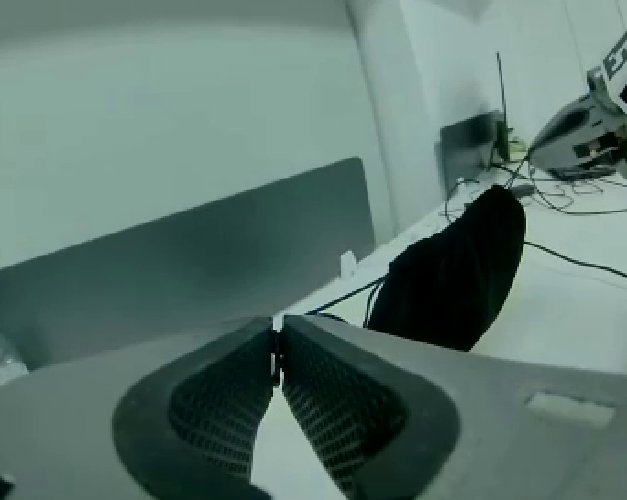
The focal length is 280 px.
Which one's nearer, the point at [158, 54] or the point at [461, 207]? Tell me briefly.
The point at [158, 54], by the look of it.

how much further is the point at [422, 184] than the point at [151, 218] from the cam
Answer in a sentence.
The point at [422, 184] sits 417 mm further back.

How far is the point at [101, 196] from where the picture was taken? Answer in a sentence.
It's 497 mm away.

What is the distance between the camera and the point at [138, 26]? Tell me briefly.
Maybe 432 mm.

